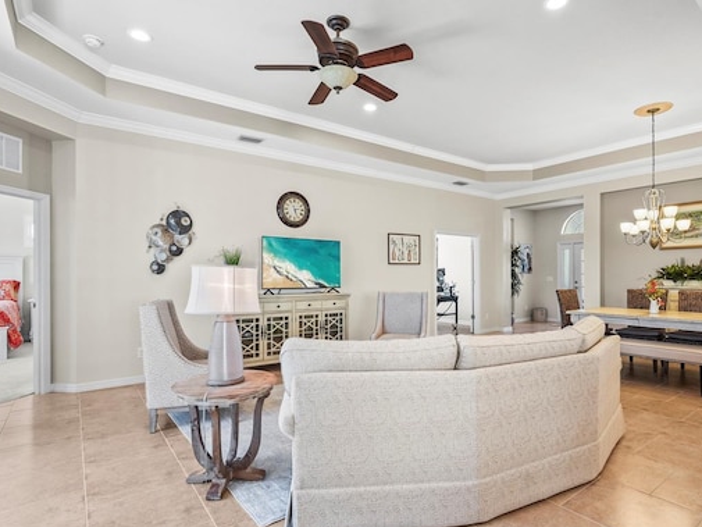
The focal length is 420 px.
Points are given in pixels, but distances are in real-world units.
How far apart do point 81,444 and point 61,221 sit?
2.41m

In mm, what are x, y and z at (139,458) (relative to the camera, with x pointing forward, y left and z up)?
(2789, 1368, -1270)

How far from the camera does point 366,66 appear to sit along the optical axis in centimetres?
310

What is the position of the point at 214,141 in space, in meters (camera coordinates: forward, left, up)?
(5.13, 1.60, 1.45)

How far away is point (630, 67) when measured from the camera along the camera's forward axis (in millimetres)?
3692

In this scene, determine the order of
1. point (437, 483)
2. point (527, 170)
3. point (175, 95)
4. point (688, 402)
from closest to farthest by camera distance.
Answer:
point (437, 483) < point (688, 402) < point (175, 95) < point (527, 170)

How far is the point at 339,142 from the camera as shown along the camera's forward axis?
557 cm

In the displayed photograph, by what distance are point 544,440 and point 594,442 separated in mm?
462

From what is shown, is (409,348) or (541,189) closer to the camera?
(409,348)

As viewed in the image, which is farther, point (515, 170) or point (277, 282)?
point (515, 170)

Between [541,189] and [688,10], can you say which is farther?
[541,189]

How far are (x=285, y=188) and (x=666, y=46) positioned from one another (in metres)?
4.25

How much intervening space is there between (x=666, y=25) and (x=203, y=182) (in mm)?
4641

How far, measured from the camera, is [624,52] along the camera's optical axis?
3.43 m

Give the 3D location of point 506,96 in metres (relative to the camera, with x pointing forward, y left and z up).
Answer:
(4.37, -1.65, 1.76)

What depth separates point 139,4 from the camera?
3062 mm

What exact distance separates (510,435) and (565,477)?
0.50 m

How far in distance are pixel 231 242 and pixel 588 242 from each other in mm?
5660

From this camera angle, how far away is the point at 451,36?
130 inches

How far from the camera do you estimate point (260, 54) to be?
369 cm

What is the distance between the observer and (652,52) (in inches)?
134

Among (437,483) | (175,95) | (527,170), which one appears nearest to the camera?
(437,483)

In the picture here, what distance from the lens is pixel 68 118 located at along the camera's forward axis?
14.2 ft
